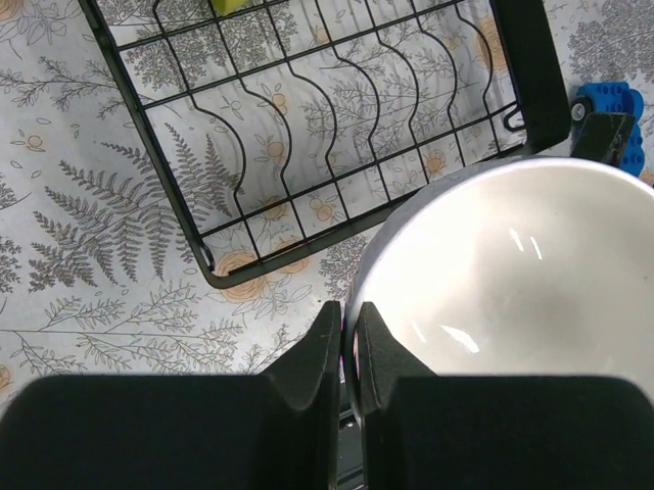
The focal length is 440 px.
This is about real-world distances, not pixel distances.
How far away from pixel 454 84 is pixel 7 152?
1.078 feet

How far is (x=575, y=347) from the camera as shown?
0.558 ft

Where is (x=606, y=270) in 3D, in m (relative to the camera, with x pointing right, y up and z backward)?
(0.105, -0.009, -0.157)

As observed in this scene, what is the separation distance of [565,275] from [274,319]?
0.752 feet

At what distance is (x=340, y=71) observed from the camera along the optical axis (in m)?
0.340

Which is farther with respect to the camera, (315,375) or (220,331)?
(220,331)

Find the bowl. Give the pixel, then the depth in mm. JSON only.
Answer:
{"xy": [538, 265], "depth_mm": 174}

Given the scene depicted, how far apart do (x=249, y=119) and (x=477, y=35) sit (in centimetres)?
20.6

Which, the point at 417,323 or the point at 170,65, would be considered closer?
the point at 417,323

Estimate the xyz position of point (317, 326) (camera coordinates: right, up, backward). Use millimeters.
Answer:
(-2, -21, -117)

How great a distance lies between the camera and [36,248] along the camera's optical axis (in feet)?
1.004

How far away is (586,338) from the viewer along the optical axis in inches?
6.59

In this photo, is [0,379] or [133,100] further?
[0,379]

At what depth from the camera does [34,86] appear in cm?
29.7

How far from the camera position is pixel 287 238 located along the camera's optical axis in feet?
1.128

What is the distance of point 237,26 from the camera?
0.321 m

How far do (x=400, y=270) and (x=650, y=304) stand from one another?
90 millimetres

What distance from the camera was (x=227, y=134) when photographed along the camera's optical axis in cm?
32.7
